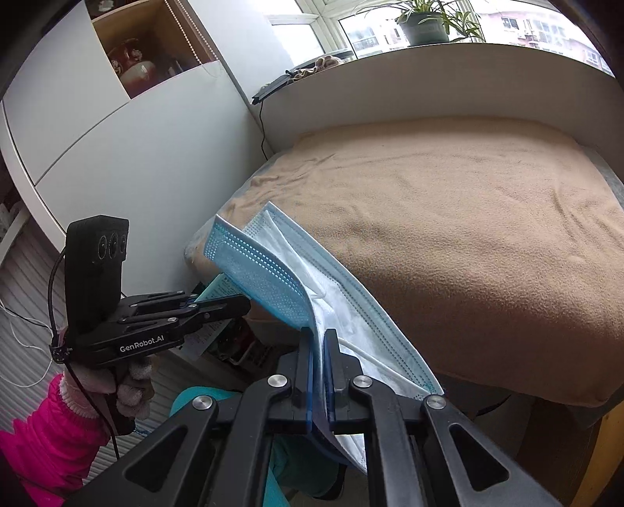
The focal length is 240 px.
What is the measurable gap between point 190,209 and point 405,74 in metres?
0.591

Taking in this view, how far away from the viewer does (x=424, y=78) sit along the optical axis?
32.6cm

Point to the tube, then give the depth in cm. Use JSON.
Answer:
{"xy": [212, 291], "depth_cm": 19.0}

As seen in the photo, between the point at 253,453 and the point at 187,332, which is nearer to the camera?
the point at 253,453

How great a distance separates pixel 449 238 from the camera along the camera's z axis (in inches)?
7.06

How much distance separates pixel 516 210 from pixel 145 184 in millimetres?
661

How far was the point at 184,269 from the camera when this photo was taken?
558mm

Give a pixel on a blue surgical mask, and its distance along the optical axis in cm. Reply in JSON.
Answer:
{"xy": [281, 281], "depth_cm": 12.9}

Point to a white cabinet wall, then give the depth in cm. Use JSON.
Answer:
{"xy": [136, 164], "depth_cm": 40.4}

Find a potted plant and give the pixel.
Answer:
(424, 23)

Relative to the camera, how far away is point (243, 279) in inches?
5.46

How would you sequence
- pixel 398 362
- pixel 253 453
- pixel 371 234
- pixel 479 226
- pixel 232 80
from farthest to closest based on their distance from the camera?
pixel 232 80 → pixel 371 234 → pixel 479 226 → pixel 398 362 → pixel 253 453

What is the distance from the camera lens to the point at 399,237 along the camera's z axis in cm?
20.3

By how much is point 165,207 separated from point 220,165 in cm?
19.3

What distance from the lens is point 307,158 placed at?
1.541 ft

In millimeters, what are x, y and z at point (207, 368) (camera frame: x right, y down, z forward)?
(-332, 307, 653)

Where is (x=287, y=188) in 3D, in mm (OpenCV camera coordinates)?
(-45, -142, 401)

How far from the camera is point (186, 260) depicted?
0.476 meters

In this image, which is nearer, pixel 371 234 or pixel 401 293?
pixel 401 293

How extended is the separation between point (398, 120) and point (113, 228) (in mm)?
545

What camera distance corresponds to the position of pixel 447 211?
199mm
